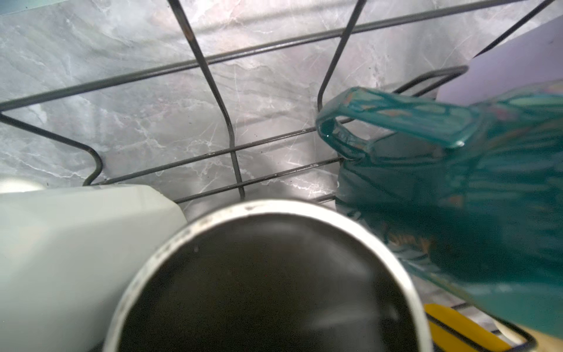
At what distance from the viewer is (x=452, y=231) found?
0.213 feet

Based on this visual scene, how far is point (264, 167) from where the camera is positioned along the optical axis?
16.9cm

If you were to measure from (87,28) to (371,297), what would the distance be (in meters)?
0.257

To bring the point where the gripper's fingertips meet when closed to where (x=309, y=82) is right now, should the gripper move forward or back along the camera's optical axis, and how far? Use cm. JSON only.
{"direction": "forward", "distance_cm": 7.9}

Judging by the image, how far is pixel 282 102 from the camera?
0.171 m

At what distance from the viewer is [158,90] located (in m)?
0.166

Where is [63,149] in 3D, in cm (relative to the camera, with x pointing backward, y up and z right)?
(-16.0, 2.2, -16.9)

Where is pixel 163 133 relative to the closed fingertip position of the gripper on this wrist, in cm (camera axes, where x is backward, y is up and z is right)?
(-7.1, 8.6, -8.9)

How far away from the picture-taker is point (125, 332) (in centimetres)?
4.5

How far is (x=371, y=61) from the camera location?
0.583 ft

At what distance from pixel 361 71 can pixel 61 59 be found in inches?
10.08

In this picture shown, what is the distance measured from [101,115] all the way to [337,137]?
18.9cm

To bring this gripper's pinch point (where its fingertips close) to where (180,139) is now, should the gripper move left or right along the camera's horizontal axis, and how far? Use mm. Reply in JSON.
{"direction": "left", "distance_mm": 75}

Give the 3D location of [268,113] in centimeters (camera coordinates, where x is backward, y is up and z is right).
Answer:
(-17.0, 5.2, -0.2)

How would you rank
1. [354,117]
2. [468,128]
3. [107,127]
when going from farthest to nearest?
[107,127]
[354,117]
[468,128]

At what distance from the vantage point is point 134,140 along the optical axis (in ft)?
0.536

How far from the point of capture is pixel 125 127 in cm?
16.4

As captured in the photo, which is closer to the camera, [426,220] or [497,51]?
[426,220]

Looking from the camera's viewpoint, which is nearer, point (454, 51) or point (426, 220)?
point (426, 220)

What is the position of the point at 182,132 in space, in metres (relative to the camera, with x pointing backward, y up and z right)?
(-0.166, 0.036, -0.074)

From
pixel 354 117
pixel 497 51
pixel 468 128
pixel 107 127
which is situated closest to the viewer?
pixel 468 128

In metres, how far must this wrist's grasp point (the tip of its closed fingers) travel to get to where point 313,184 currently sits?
0.098

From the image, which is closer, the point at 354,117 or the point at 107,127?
the point at 354,117

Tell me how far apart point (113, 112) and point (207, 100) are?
78 mm

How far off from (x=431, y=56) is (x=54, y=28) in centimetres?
32.9

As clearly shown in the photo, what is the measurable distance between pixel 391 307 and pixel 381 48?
205 millimetres

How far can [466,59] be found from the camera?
183mm
